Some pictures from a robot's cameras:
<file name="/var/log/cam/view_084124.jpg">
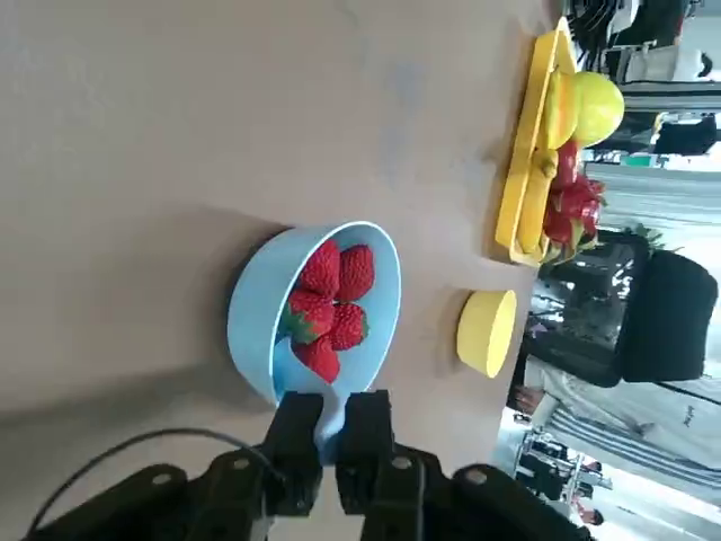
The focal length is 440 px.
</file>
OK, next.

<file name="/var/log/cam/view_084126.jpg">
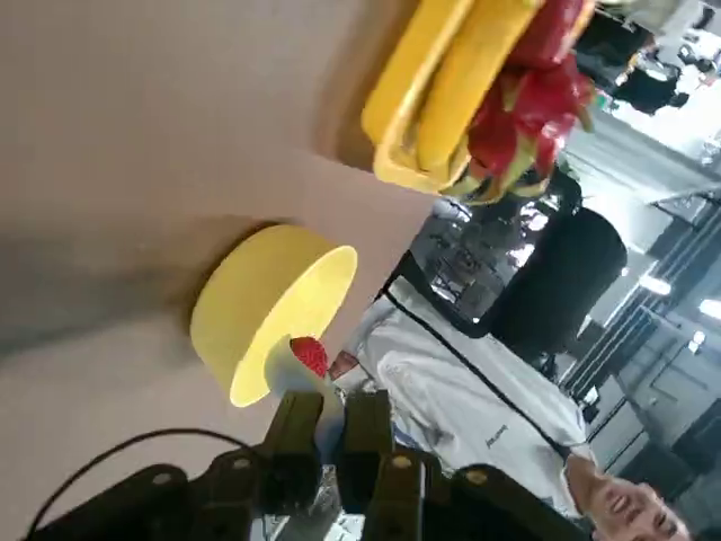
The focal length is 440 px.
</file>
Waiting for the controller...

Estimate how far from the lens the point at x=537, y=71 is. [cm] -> Approximately 34.1 centimetres.
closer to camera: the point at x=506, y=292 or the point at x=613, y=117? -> The point at x=506, y=292.
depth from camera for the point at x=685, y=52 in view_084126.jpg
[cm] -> Approximately 487.3 centimetres.
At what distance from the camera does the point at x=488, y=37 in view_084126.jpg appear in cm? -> Approximately 27.5 centimetres.
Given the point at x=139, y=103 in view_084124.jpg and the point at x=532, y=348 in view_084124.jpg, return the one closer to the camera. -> The point at x=139, y=103 in view_084124.jpg.
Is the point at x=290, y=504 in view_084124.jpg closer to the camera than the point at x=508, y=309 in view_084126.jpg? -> Yes.
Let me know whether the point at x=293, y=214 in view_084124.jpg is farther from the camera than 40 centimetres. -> No.
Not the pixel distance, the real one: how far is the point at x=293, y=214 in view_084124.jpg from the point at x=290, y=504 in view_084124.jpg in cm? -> Approximately 17.8 centimetres.
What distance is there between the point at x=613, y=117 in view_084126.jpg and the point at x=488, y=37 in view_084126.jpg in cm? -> Approximately 601.0 centimetres.
